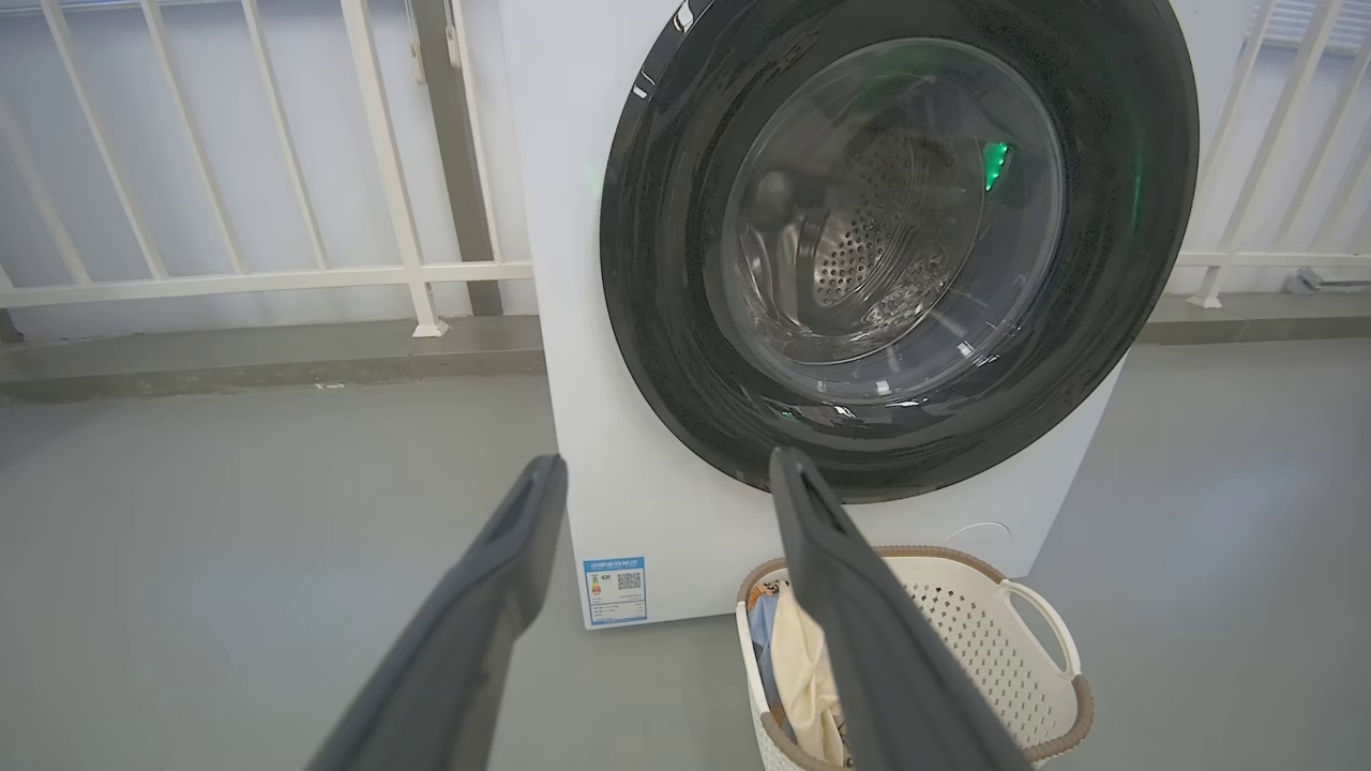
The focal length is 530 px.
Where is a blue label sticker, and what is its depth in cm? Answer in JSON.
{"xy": [616, 587], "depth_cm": 54.7}
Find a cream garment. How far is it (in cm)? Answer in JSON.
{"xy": [807, 686], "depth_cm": 41.9}
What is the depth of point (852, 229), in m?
0.44
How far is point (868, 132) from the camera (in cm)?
39.6
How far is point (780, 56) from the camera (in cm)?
33.4
